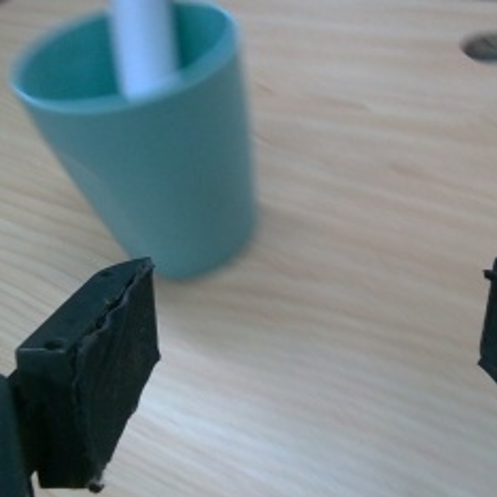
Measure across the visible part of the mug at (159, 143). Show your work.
True size ~ 7.6 cm
Edges: (58, 157), (249, 131)
Size in the image = sqrt((249 - 58)**2 + (157 - 131)**2) = 193 px
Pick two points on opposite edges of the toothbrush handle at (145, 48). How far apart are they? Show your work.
True size ~ 2.7 cm
Edges: (114, 52), (177, 45)
Size in the image = sqrt((177 - 114)**2 + (52 - 45)**2) = 63 px
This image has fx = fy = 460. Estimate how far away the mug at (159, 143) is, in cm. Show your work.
Depth = focal length * true size / size in the image = 460 * 7.6 / 193 = 18.1 cm
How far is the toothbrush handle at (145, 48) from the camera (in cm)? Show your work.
Depth = focal length * true size / size in the image = 460 * 2.7 / 63 = 19.7 cm
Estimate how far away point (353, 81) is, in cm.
32.9
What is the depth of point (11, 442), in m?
0.052
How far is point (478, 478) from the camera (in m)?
0.154
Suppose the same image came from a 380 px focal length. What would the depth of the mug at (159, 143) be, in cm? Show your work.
Depth = focal length * true size / size in the image = 380 * 7.6 / 193 = 15.0 cm
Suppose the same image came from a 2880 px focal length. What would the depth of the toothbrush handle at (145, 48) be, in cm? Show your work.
Depth = focal length * true size / size in the image = 2880 * 2.7 / 63 = 123.4 cm
